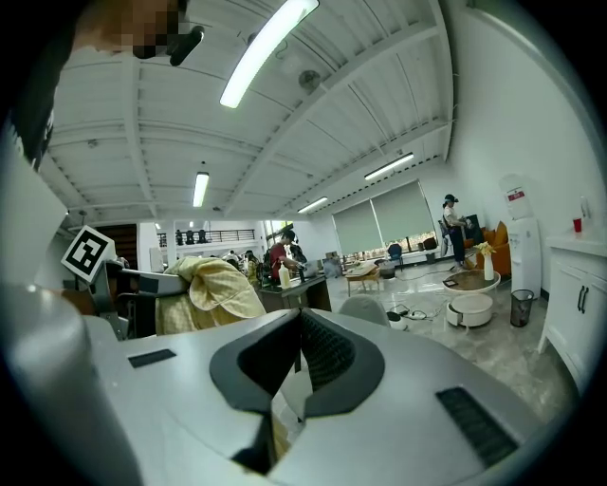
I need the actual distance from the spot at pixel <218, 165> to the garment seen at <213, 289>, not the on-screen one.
About 280 centimeters apart.
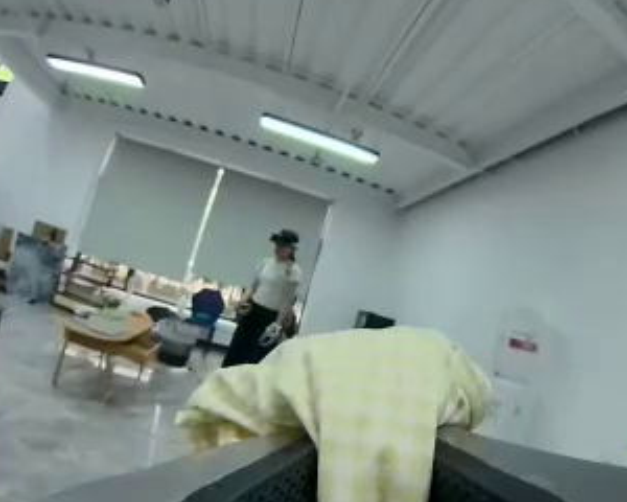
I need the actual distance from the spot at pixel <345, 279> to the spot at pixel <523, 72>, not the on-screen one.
About 283 centimeters apart.
